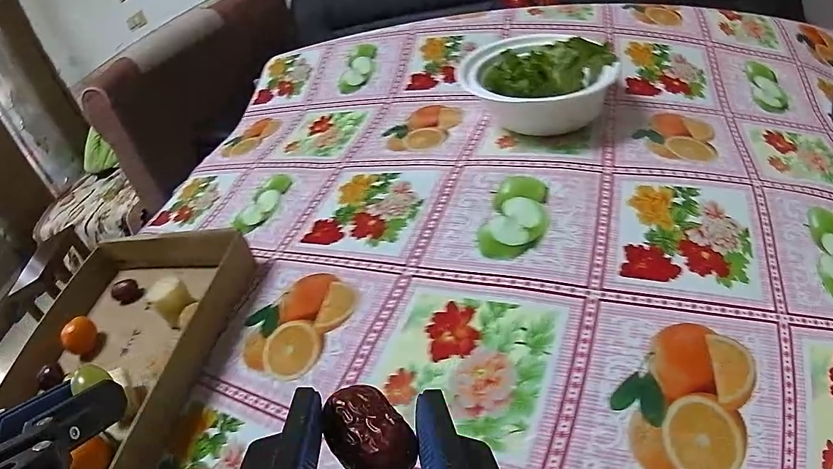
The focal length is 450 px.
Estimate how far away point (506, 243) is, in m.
0.29
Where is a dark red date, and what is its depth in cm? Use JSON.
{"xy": [370, 445], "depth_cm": 11.5}
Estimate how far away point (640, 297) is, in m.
0.22
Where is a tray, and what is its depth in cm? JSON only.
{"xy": [201, 324], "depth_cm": 29.8}
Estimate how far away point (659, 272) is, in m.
0.23
